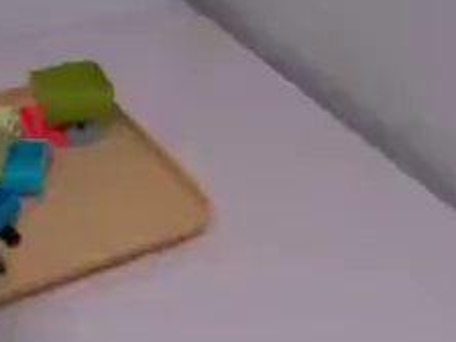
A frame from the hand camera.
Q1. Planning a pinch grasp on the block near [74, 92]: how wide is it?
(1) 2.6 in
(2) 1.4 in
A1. 1

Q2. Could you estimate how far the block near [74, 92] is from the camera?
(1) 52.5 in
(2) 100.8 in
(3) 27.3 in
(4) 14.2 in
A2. 3

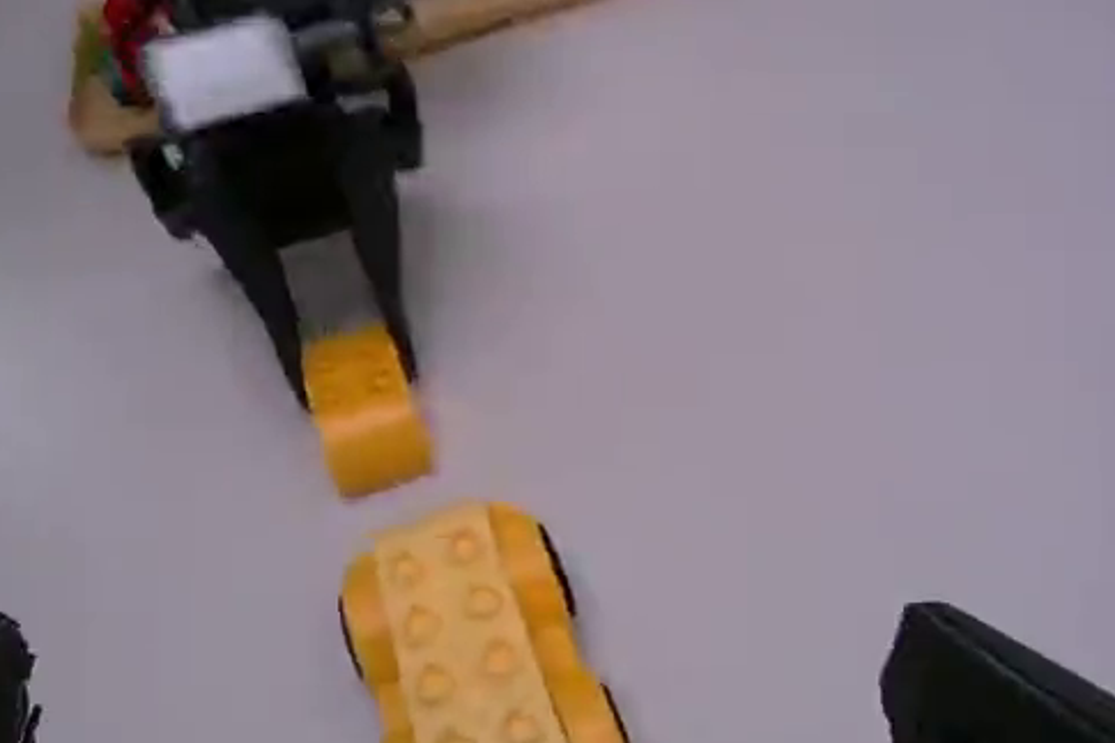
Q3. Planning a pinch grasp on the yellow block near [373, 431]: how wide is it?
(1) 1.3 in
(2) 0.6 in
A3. 1

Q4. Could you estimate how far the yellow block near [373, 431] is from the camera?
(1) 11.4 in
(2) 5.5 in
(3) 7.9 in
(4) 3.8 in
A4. 1

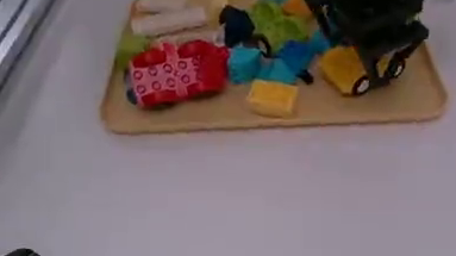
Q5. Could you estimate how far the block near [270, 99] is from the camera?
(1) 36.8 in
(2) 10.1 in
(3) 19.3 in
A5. 3

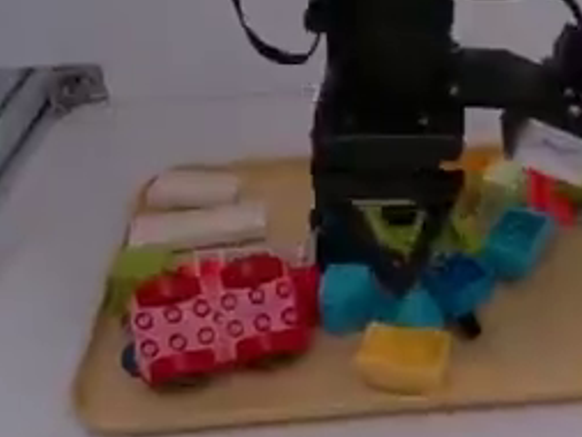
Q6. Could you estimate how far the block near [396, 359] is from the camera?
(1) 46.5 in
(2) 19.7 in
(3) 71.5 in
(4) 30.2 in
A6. 2

